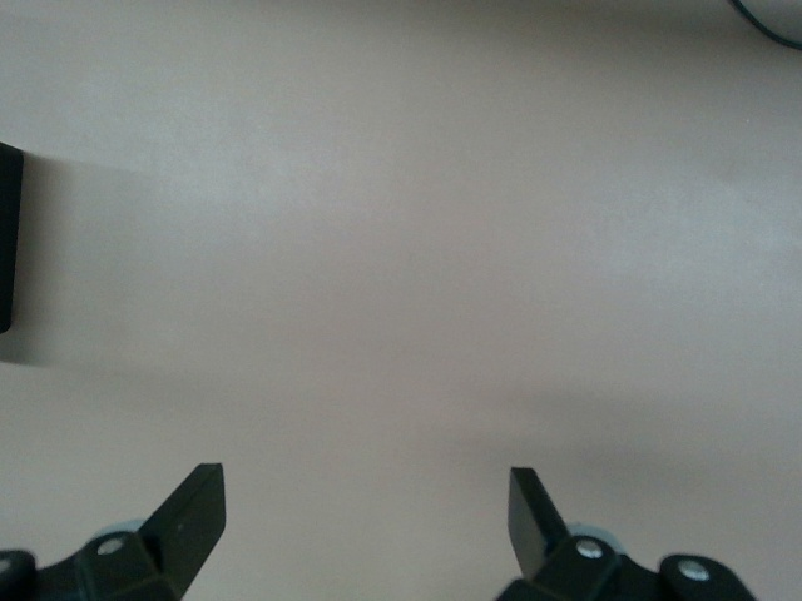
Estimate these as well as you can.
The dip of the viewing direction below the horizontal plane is 85 deg.
